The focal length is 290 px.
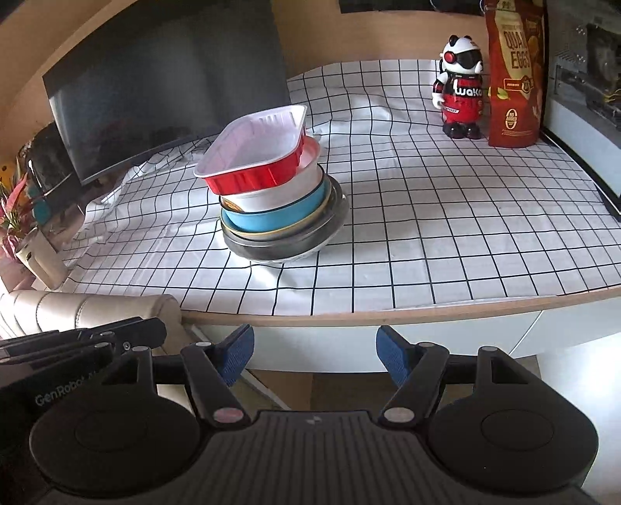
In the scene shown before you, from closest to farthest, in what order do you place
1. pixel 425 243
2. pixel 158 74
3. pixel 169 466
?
pixel 169 466
pixel 425 243
pixel 158 74

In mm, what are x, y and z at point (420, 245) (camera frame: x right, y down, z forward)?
(146, -22, 380)

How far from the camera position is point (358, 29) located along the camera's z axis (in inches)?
20.42

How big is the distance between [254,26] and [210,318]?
0.550 m

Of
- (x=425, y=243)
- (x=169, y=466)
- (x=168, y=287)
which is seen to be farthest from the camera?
(x=168, y=287)

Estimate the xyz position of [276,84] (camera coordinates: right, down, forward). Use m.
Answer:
(-0.076, -0.366, 0.521)

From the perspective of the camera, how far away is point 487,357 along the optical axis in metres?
0.076

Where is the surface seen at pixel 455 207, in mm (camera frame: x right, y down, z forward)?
(226, -86, 419)

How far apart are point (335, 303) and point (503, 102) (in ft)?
1.788

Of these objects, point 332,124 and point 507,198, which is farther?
point 332,124

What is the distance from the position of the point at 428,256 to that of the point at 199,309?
0.320m

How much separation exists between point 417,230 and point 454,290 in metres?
0.114

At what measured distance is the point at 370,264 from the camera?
37.5cm

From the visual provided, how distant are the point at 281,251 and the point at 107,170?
0.720 meters

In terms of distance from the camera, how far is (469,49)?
0.408 meters

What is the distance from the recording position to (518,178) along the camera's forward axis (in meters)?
0.442

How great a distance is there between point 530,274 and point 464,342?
13.0 cm

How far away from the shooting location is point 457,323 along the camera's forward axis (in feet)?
0.998

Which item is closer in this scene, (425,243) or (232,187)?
(232,187)

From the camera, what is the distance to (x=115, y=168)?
683mm

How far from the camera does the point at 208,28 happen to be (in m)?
0.434

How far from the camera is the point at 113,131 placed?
1.968ft

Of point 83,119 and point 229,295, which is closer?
point 229,295
